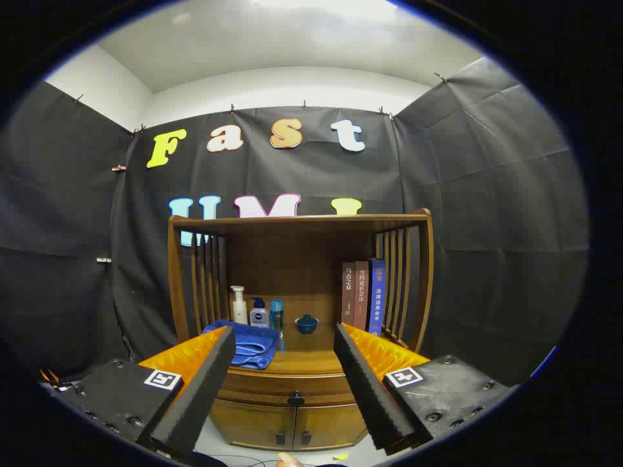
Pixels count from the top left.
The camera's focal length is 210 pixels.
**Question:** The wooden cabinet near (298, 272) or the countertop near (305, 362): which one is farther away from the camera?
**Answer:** the wooden cabinet

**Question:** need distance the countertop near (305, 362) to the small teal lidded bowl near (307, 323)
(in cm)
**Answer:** 18.0 centimeters

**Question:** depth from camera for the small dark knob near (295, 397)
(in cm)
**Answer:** 31.7 centimeters

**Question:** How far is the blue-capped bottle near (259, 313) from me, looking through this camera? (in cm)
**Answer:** 60.6 centimeters

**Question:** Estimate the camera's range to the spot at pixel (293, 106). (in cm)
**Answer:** 137.3 centimeters

